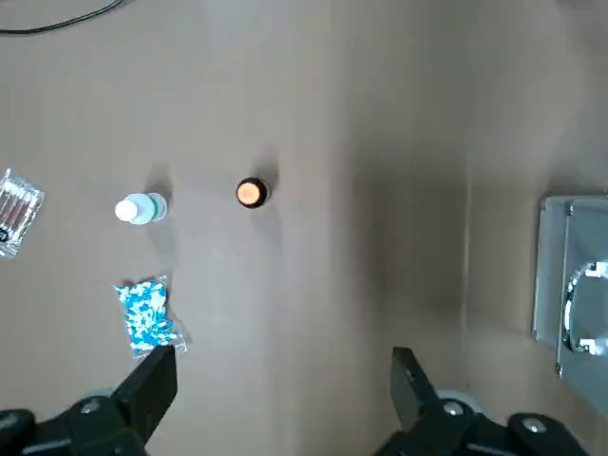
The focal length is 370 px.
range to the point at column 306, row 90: 58.5 cm.
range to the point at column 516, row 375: 63.9 cm.
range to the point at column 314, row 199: 60.4 cm.
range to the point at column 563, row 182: 60.3 cm.
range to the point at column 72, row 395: 63.8 cm.
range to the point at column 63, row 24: 57.1 cm.
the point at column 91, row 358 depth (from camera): 63.1 cm.
